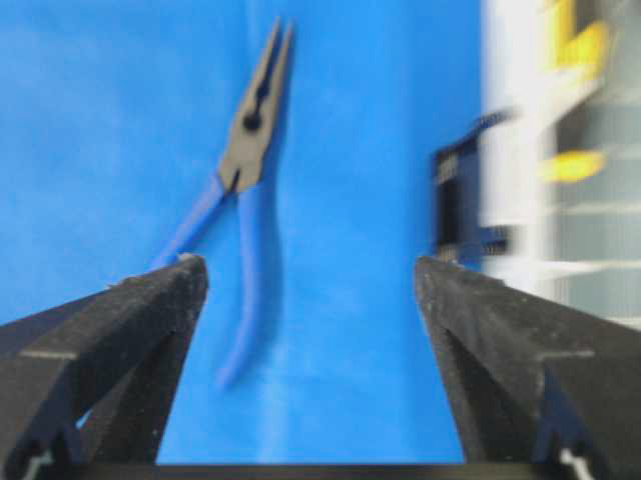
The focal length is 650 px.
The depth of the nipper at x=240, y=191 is 11in.
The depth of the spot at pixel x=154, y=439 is 5in.
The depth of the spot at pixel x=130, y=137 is 12in.
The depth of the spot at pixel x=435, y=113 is 11in.
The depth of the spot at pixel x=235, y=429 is 11in.
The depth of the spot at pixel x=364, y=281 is 11in.
